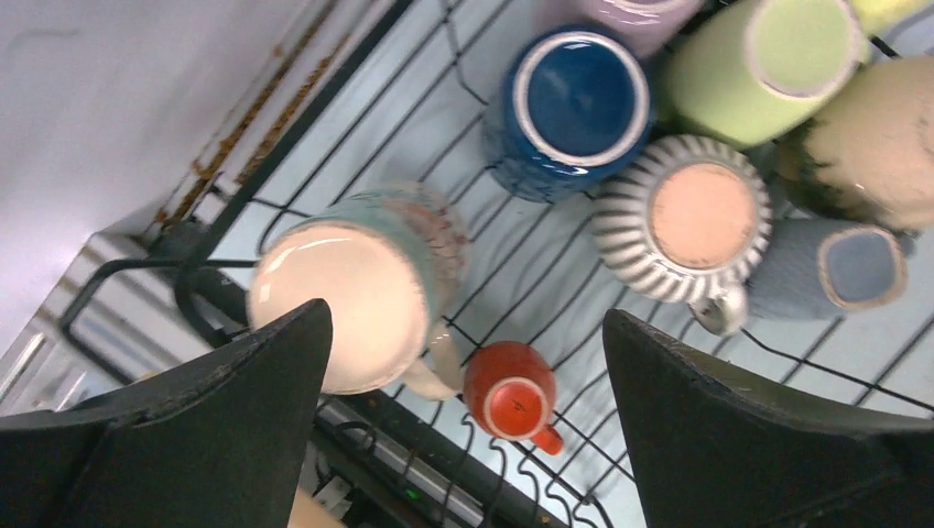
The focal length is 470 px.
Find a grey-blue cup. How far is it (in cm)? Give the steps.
Pixel: (832, 272)
Edge pixels: (826, 219), (826, 318)
Size in the image = 318 − 219 = 99 px
Physical size ≈ 5.4 cm
Distance from the camera = focal length × physical size / size in the image = 470 × 5.4 / 99 = 25.6 cm
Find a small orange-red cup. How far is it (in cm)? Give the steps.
Pixel: (510, 393)
Edge pixels: (503, 341), (516, 440)
Size in the image = √((516 − 503)² + (440 − 341)²) = 100 px
Physical size ≈ 6.6 cm
Distance from the camera = focal length × physical size / size in the image = 470 × 6.6 / 100 = 31.0 cm
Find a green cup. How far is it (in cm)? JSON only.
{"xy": [770, 59], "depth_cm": 23.1}
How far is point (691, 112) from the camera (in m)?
0.277
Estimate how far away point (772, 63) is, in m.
0.232
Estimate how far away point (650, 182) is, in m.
0.261
